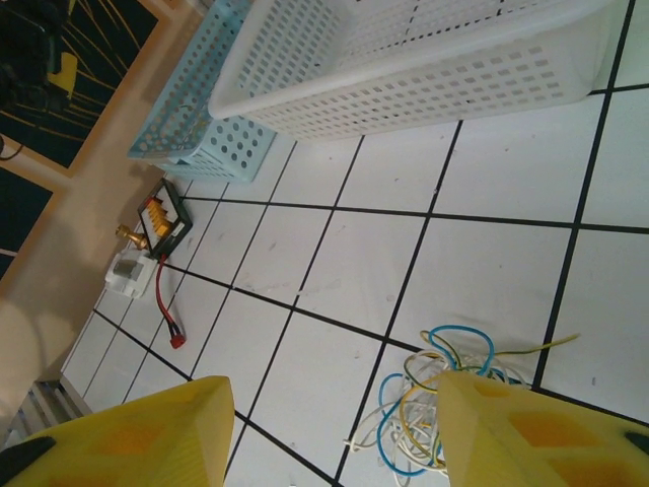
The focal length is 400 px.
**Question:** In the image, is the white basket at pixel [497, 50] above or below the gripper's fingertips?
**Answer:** above

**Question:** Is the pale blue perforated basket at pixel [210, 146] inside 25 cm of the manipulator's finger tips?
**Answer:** nope

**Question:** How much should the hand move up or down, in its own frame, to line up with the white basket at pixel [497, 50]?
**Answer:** up: 7.2 cm

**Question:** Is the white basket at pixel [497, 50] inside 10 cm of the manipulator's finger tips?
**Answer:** nope

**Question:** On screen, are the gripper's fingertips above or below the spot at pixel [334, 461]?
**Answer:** above

